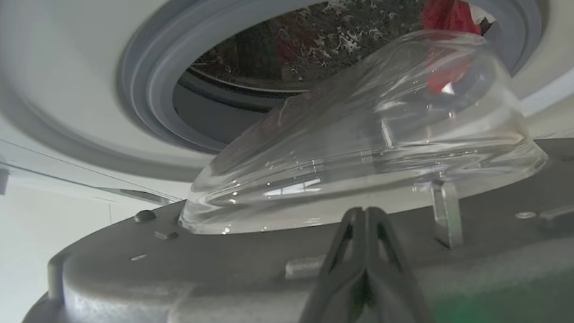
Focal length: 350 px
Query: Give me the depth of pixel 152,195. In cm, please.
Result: ~50.9 cm.
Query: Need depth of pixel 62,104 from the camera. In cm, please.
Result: ~25.7 cm.
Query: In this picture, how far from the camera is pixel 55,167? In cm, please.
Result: ~35.8 cm.
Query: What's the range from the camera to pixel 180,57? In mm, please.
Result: ~211 mm.
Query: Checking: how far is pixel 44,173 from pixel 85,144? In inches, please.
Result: ~2.8 in.
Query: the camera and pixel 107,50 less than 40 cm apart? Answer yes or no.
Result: Yes.
